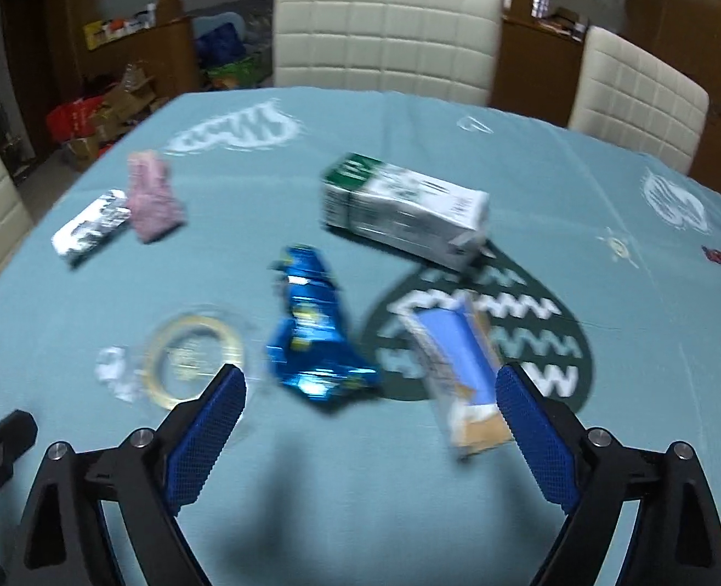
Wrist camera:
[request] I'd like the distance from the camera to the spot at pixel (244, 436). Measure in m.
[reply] 0.146
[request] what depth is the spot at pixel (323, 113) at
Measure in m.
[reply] 0.369
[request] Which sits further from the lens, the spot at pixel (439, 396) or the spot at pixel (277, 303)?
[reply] spot at pixel (277, 303)
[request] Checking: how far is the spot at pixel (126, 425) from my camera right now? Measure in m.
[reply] 0.140
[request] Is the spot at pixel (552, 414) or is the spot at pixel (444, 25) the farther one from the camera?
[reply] spot at pixel (444, 25)
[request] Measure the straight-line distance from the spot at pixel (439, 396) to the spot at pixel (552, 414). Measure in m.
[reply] 0.077
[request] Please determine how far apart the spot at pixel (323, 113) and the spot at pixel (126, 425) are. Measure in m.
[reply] 0.378
